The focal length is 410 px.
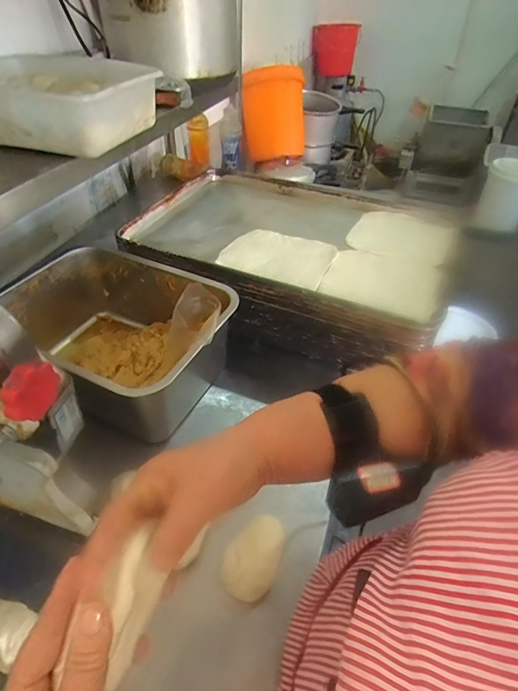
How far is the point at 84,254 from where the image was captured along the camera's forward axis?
2.453ft

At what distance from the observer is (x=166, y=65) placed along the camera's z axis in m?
0.921

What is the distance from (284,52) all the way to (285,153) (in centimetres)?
75.9

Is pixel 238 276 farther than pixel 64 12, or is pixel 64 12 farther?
pixel 64 12

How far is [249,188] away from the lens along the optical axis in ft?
3.284

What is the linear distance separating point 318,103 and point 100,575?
2585mm

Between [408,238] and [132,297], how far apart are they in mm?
577

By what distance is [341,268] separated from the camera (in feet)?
2.444

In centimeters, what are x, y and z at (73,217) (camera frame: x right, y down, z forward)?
(-51.0, -35.4, 112.2)

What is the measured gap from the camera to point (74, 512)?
474 millimetres

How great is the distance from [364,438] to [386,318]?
0.362m

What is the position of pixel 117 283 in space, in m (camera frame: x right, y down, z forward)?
(-0.270, -0.119, 0.776)

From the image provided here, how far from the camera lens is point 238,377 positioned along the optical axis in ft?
2.365

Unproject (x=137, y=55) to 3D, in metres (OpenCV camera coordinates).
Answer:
(-0.273, -0.653, 0.918)

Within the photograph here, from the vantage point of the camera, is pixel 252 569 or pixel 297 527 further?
pixel 297 527

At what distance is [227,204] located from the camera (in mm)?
1007

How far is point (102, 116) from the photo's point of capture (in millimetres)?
621

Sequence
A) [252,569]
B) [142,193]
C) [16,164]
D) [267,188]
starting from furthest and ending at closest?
[142,193] → [267,188] → [16,164] → [252,569]

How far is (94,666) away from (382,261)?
0.729 metres

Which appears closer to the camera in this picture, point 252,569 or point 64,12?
point 252,569

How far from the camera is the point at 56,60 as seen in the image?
0.830 metres

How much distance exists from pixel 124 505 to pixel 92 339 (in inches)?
22.15

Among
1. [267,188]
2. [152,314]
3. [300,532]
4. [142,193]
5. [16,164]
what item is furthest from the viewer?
[142,193]
